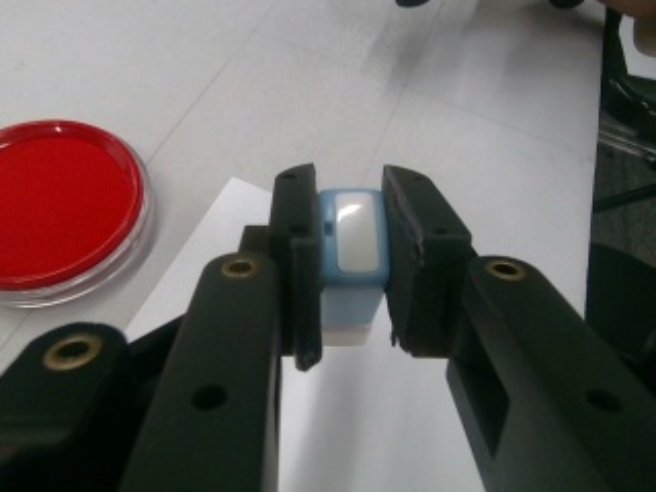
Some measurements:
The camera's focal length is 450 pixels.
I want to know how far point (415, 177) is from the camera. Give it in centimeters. 10.9 cm
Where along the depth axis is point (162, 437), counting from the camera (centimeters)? 4.8 cm
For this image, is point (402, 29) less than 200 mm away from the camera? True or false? false
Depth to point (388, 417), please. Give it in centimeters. 15.9 cm
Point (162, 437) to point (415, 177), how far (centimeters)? 8.1 cm
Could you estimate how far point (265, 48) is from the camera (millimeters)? 245 mm
